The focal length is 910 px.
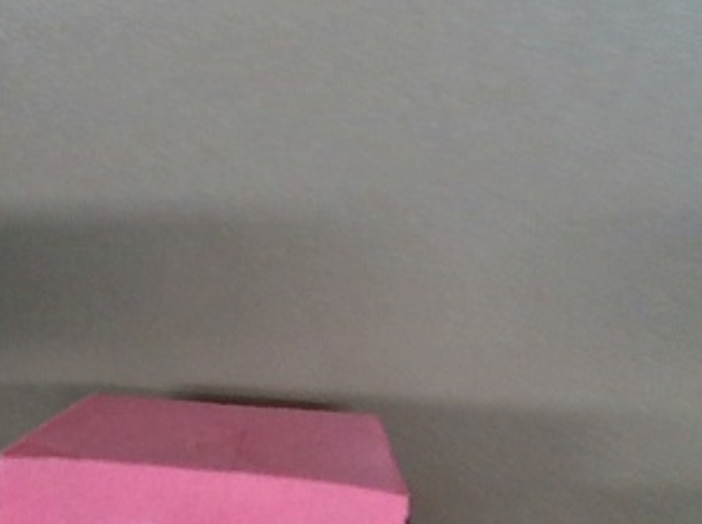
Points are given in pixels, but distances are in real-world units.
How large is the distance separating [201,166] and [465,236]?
0.060m

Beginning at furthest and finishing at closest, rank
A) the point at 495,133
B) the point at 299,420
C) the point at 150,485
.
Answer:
the point at 495,133 > the point at 299,420 > the point at 150,485

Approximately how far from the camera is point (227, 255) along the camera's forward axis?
20.3 centimetres

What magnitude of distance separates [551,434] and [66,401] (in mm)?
112

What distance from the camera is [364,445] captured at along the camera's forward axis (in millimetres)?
156

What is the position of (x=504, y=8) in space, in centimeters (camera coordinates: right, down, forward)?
(3.2, -5.3, 19.0)

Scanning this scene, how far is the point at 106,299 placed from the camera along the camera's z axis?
20.7 centimetres

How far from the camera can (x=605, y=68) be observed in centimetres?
19.1

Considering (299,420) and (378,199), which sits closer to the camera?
(299,420)

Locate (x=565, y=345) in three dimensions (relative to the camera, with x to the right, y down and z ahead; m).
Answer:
(0.046, 0.018, 0.201)

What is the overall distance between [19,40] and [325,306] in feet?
0.303

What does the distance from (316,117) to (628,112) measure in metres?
0.065

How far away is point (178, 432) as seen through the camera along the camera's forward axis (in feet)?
0.486

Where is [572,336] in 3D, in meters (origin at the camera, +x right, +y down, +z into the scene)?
(0.047, 0.016, 0.201)

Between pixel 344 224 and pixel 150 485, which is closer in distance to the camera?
pixel 150 485

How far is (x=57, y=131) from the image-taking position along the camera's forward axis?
201 millimetres

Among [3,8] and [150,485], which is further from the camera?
[3,8]

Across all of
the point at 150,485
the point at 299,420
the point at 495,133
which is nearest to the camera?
the point at 150,485

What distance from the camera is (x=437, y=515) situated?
0.210 m

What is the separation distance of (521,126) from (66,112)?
101 millimetres

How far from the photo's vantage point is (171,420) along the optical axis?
0.516 feet

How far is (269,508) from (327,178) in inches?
3.62

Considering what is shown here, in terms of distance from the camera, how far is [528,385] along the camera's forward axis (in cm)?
20.3
